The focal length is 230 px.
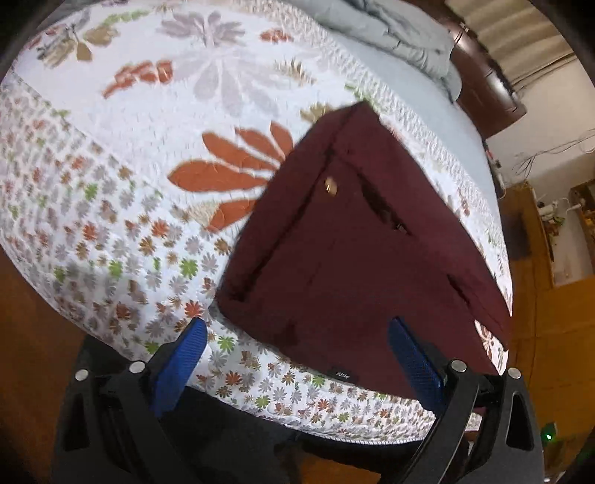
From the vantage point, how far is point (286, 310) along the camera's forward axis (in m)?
0.17

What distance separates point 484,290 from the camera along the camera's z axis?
363 millimetres

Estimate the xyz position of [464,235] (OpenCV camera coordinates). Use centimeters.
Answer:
(32.8, -3.6, 35.9)

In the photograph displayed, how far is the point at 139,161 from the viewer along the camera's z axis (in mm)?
130

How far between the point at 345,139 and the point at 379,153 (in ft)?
0.20

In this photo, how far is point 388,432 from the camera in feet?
0.71

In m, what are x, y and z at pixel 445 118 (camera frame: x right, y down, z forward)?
(0.632, -0.573, 0.690)

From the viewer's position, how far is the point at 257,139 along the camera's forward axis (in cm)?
19.3

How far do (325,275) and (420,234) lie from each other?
17.3cm

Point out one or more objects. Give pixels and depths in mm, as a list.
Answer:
- quilt (111, 156): 117 mm
- pants (356, 252): 213 mm

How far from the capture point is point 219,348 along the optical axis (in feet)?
0.49

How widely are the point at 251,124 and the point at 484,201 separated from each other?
83.4 cm

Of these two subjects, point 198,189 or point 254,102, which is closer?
point 198,189

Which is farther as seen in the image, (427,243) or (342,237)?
(427,243)

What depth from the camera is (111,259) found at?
0.12m

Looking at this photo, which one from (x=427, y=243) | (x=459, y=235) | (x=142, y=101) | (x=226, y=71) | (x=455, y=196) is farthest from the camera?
(x=455, y=196)

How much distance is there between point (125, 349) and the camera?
115mm

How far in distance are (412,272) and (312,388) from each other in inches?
6.88
